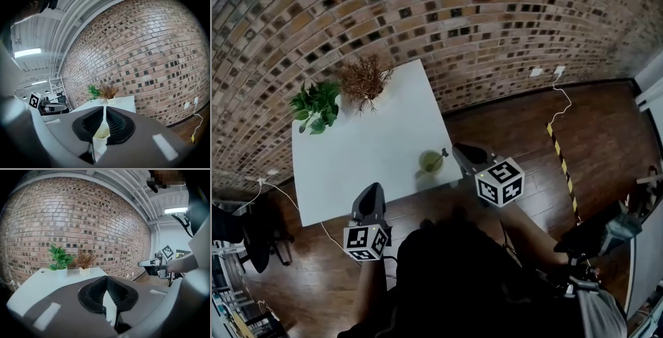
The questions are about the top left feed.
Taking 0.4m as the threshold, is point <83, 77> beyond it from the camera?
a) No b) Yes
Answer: b)
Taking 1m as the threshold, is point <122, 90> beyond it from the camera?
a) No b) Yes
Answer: a)
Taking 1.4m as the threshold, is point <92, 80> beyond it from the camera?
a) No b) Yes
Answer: a)
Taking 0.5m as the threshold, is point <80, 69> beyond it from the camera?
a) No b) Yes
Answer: b)
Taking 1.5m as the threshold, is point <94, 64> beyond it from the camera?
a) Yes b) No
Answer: b)
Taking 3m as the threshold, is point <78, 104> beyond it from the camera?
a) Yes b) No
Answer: b)
